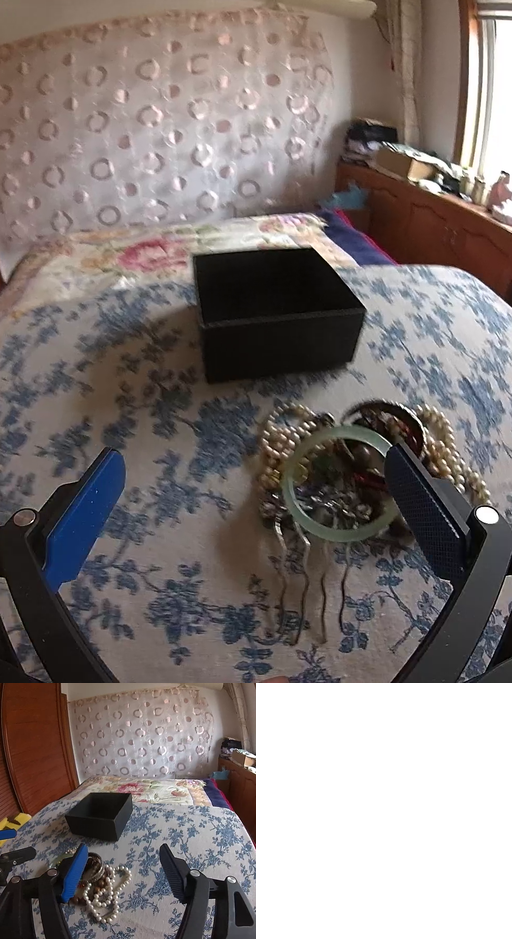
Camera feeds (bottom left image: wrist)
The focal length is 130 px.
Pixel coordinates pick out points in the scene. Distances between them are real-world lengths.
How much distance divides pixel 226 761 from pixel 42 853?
85.37 inches

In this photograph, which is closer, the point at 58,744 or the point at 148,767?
the point at 58,744

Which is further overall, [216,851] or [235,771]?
[235,771]

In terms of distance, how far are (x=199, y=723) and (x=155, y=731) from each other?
71.8 centimetres

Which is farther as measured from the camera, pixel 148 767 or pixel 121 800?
pixel 148 767

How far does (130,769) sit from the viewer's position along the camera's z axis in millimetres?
2153

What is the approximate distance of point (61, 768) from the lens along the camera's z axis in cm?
121.3

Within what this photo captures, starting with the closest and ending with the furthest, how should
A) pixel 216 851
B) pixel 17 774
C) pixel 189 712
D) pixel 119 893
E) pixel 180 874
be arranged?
pixel 180 874
pixel 119 893
pixel 216 851
pixel 17 774
pixel 189 712

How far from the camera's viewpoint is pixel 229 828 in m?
0.265

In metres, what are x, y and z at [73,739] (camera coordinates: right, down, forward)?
(-0.961, -1.291, 2.023)

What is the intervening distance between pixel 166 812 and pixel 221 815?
164mm

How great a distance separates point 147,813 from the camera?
36.4 cm

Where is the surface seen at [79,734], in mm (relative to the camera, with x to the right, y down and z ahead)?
(-847, -1349, 1967)

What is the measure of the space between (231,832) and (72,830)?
387mm

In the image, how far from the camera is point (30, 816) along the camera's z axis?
1.999 feet

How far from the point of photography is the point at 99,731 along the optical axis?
6.236 ft

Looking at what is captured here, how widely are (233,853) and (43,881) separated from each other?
30.4cm

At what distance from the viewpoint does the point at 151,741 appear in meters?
1.856

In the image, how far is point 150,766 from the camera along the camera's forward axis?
6.788ft

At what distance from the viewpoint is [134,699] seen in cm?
153.5

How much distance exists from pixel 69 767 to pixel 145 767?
122.4 cm

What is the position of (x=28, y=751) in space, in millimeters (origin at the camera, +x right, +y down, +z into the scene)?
(-783, -480, 770)

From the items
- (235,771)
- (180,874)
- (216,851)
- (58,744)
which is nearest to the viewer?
(180,874)
